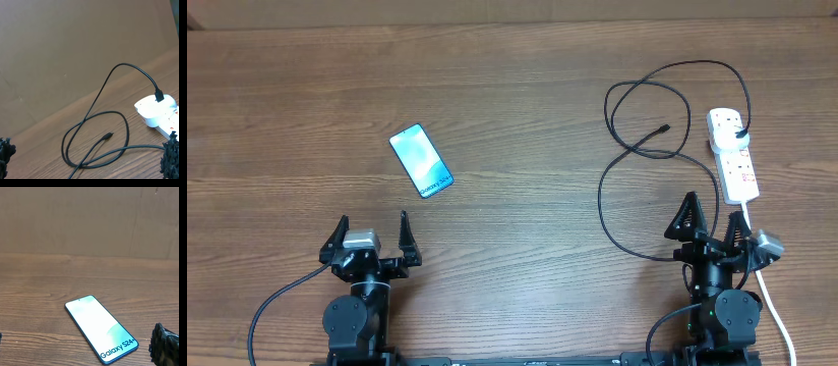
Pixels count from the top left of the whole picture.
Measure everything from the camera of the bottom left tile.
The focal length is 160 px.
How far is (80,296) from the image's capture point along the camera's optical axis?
0.402 meters

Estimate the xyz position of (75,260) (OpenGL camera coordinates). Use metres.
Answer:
(-0.050, 0.056, -0.577)

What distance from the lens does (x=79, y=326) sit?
0.309 meters

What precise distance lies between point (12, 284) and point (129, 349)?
0.334 metres

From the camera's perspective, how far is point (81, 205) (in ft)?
1.783

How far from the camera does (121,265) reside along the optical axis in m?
0.565

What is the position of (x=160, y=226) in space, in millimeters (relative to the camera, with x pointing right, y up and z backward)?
(248, 174, -582)

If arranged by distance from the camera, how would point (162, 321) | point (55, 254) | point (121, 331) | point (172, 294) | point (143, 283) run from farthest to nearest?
1. point (55, 254)
2. point (143, 283)
3. point (172, 294)
4. point (162, 321)
5. point (121, 331)

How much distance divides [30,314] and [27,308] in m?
0.021

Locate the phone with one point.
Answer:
(100, 329)

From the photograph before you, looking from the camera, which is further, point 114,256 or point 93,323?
point 114,256

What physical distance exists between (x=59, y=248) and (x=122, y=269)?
0.246 meters

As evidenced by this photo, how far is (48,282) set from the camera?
447mm

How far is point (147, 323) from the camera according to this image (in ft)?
1.109

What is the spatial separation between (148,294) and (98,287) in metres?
0.130

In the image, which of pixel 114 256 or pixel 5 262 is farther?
pixel 114 256

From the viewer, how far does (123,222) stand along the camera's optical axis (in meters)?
0.574

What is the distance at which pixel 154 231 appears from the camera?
58.9 cm
